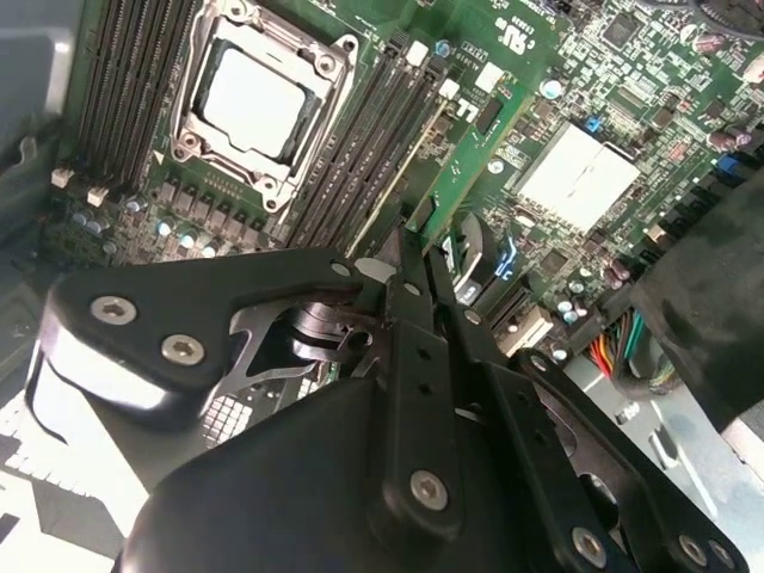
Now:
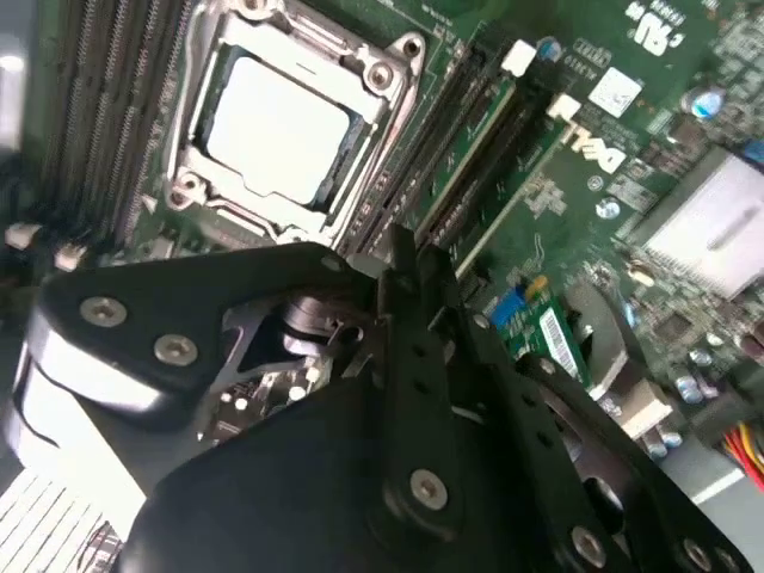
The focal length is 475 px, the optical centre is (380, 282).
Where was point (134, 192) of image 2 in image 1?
[147, 148]
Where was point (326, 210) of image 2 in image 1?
[289, 163]
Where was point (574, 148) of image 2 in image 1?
[468, 120]
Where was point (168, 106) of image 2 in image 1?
[175, 83]
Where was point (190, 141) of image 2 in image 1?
[190, 109]
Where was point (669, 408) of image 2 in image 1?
[550, 324]
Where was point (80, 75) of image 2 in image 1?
[111, 58]
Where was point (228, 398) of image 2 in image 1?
hidden
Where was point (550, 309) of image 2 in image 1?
[449, 237]
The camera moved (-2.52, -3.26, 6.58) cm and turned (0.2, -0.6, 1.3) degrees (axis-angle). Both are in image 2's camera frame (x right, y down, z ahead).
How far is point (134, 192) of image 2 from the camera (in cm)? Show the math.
Match in image 1: (147, 148)
Lens distortion: small
Without the rotation = (147, 148) rotated by (-0.2, 0.6, -1.3) degrees = (150, 156)
Disparity in y = 156 - 192 = -36 px
Pixels from centre = 156 - 282 = -126 px
Depth = (focal length * move down - pixels from centre * move ahead) / disparity = (475 * (-3.26) - (-126) * 6.58) / (-36) = (-1548.5 - (-829.08)) / (-36) = -719.42 / (-36) = 20.0 cm
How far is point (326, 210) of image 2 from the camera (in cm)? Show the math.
Match in image 1: (289, 163)
Lens distortion: small
Without the rotation = (289, 163) rotated by (-0.2, 0.6, -1.3) degrees = (292, 167)
Disparity in y = 167 - 210 = -43 px
Pixels from centre = 167 - 282 = -115 px
Depth = (focal length * move down - pixels from centre * move ahead) / disparity = (475 * (-3.26) - (-115) * 6.58) / (-43) = (-1548.5 - (-756.7)) / (-43) = -791.8 / (-43) = 18.4 cm
